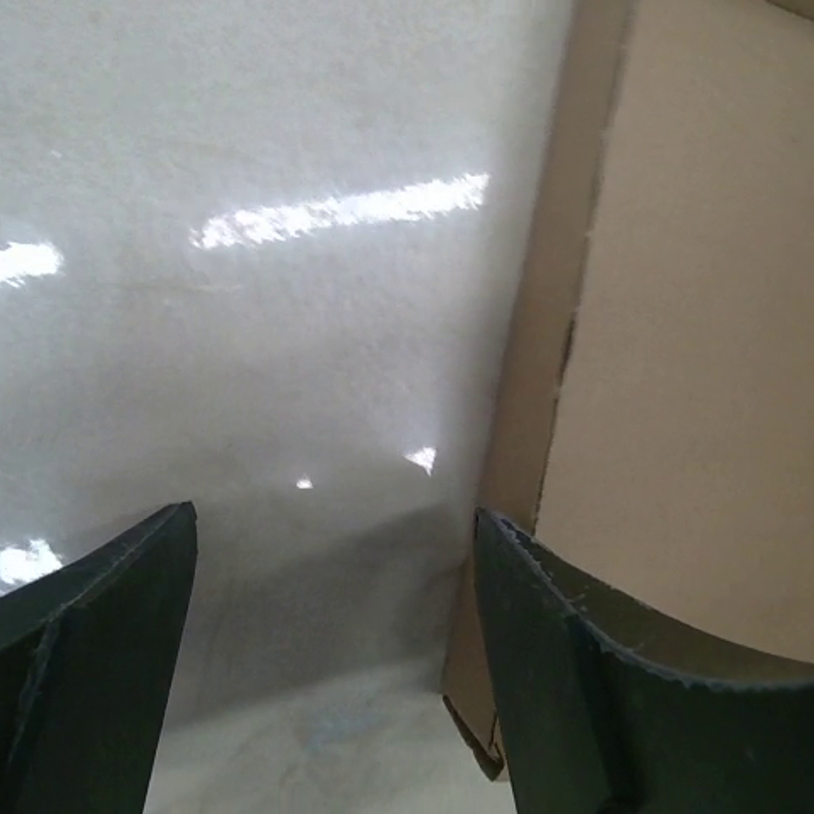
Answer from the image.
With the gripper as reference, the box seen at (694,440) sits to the right.
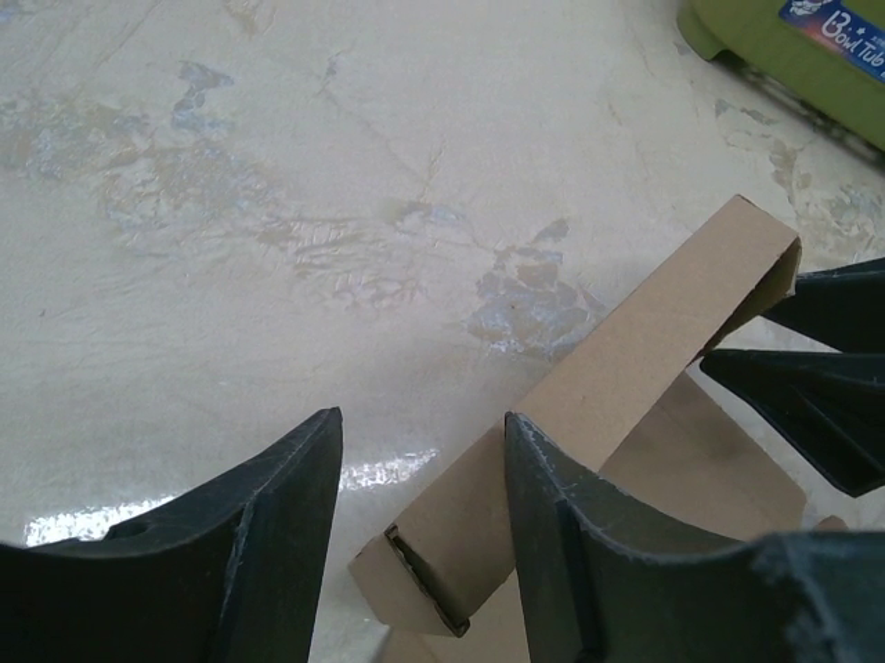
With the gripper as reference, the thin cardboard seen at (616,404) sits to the right.
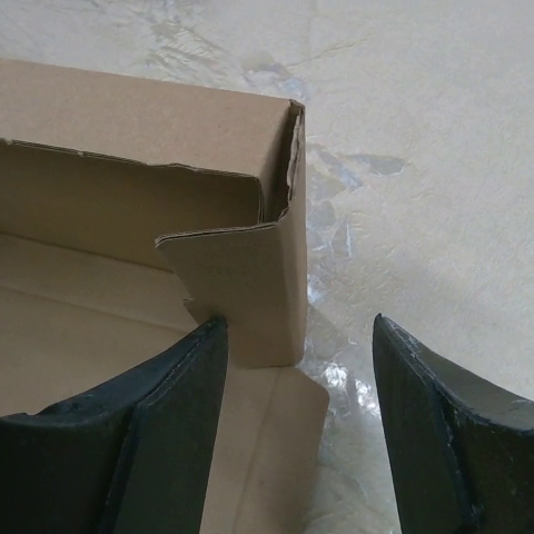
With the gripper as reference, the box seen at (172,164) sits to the left.
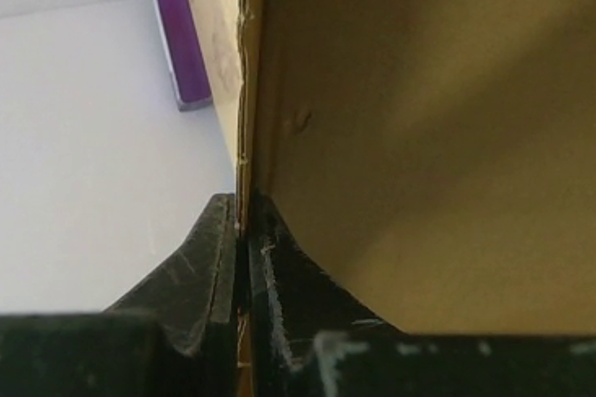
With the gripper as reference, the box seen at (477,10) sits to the right.
